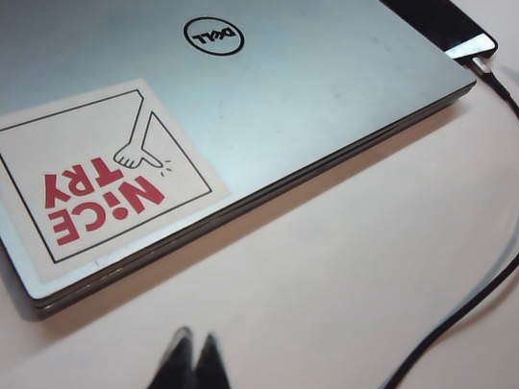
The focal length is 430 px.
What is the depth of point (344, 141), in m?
0.254
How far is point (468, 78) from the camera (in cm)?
32.0
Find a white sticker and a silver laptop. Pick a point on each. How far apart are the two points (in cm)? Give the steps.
White sticker: pixel (94, 169), depth ≈ 20.5 cm
Silver laptop: pixel (131, 95), depth ≈ 24.0 cm
Difference across the image ≈ 4.2 cm
Depth difference = 24.0 - 20.5 = 3.5 cm
Distance = sqrt(difference across the image^2 + depth difference^2) = sqrt(4.2^2 + 3.5^2) = 5.5 cm
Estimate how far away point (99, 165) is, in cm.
20.7
